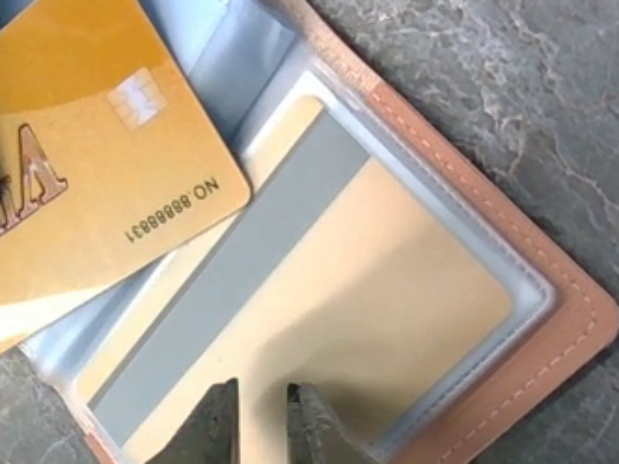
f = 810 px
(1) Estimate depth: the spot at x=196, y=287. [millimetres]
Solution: Roughly 159 mm from the viewpoint.
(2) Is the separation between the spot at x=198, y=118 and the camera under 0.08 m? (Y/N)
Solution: N
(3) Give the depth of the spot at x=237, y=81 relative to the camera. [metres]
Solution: Around 0.15 m.
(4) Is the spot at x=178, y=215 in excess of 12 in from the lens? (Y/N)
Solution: N
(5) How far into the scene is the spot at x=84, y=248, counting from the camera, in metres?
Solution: Somewhere near 0.17 m.
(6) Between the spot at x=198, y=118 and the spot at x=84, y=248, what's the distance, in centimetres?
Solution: My estimate is 4 cm.
